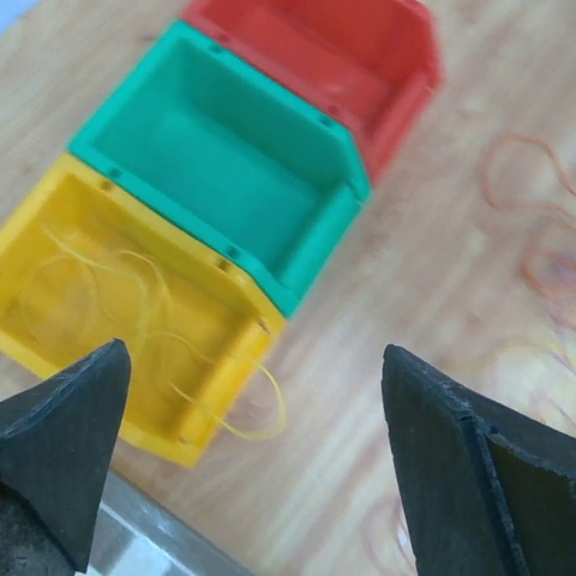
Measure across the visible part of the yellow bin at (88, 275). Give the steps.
True size: about 17.9 cm
Edges: (3, 227), (238, 394)
Size in pixels = sqrt((238 - 3)^2 + (394 - 227)^2) = 288 px
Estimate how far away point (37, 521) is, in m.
0.087
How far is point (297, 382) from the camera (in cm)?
39.2
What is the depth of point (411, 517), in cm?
11.9
